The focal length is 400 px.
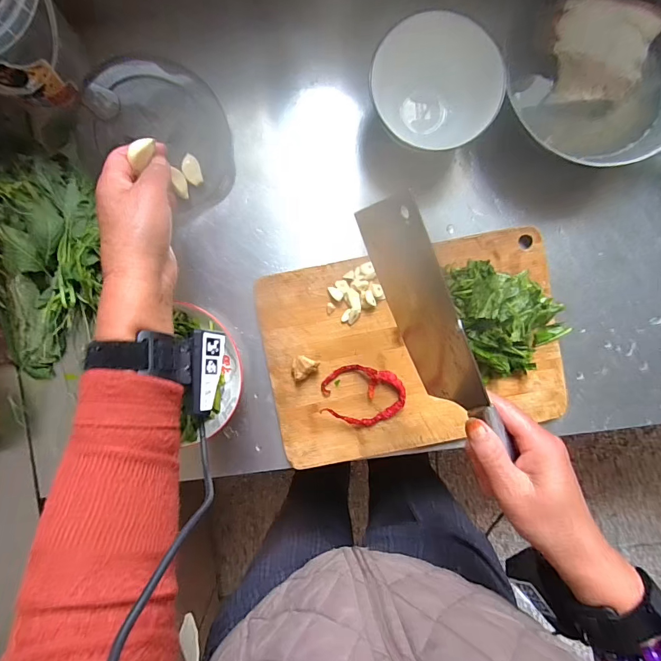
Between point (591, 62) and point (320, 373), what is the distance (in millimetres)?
414

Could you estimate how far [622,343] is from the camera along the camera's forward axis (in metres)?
0.48

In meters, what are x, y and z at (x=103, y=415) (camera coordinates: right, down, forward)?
(-0.146, 0.055, 0.248)

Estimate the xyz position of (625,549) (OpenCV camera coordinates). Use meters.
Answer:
(0.990, 0.741, 1.353)

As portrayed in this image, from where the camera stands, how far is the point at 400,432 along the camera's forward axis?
447mm

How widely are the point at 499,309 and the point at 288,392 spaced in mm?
234

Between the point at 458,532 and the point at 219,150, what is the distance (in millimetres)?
542

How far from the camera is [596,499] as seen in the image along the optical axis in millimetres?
1355

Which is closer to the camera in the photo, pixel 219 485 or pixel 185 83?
pixel 185 83

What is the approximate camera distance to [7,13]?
306 mm

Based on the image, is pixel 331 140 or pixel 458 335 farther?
pixel 331 140

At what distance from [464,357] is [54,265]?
16.43 inches

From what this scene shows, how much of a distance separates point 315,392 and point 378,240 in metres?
0.19

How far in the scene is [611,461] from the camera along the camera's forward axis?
4.450 ft

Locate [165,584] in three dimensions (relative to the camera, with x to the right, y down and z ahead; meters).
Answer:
(-0.107, 0.165, 0.247)

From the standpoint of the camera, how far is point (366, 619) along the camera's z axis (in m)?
0.24

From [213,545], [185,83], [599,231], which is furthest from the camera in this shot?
[213,545]

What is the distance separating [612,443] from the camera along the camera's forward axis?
1.36 m

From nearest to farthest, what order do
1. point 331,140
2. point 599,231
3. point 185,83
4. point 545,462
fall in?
point 545,462 < point 185,83 < point 599,231 < point 331,140

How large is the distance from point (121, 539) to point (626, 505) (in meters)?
1.65

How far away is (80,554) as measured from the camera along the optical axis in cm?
21.7

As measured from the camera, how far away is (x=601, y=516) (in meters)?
1.35

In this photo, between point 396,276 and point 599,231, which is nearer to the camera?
point 396,276
